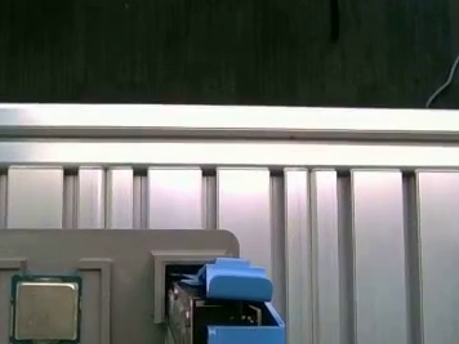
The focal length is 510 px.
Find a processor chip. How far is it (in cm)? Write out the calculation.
Location: (44, 300)
Edges: (12, 311), (79, 311)
Apparent size = 79 − 12 = 67 px
Physical size ≈ 3.5 cm
Distance = focal length × physical size / apparent size = 510 × 3.5 / 67 = 26.6 cm
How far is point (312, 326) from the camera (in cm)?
29.2
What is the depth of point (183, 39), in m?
1.133
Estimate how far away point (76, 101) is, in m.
1.104
